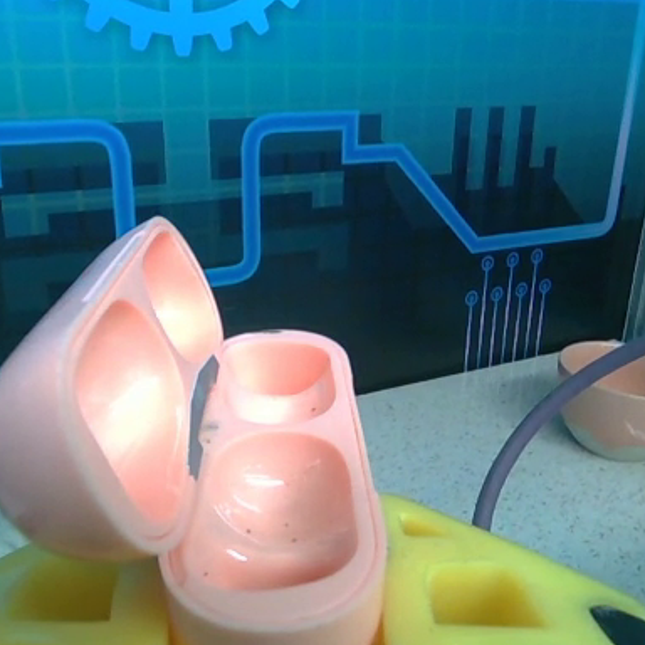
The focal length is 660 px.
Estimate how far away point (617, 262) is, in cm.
82.4
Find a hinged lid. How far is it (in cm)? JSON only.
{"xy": [81, 429], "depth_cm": 4.9}
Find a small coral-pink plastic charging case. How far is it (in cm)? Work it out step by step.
Location: (267, 546)
Edges: (53, 308), (375, 639)
Span in pixels = sqrt((375 - 53)**2 + (639 - 308)**2) = 462 px
True span ~ 4.1 cm
Distance from the camera = focal length * true span / span in pixels = 660 * 4.1 / 462 = 5.9 cm
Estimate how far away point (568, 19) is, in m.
0.687
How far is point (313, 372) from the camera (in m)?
0.099
